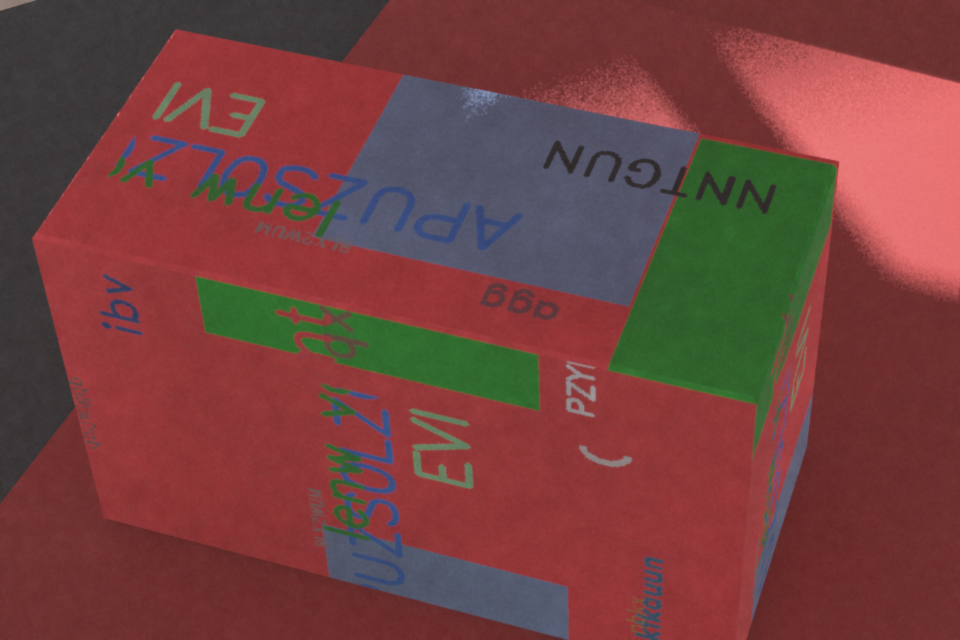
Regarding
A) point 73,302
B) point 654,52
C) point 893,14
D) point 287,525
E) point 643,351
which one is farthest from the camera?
point 654,52

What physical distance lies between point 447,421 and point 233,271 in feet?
0.15

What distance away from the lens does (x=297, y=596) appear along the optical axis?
41.5 cm

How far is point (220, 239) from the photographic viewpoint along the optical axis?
370 mm

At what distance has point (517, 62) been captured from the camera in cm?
52.2

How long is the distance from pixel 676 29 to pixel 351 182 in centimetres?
17.2

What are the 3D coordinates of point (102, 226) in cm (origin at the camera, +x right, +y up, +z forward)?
(-6.5, 1.6, 37.3)

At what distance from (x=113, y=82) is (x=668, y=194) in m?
0.21

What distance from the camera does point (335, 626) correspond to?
16.13 inches

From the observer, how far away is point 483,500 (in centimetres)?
38.3

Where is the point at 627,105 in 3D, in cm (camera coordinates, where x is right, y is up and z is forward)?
(3.5, 5.0, 51.0)

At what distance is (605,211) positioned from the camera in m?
0.37

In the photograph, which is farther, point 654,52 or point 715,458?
point 654,52

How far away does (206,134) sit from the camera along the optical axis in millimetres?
389

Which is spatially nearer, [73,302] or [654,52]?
[73,302]

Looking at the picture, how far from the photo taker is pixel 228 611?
0.41 metres

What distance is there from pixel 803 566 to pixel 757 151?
3.36 inches
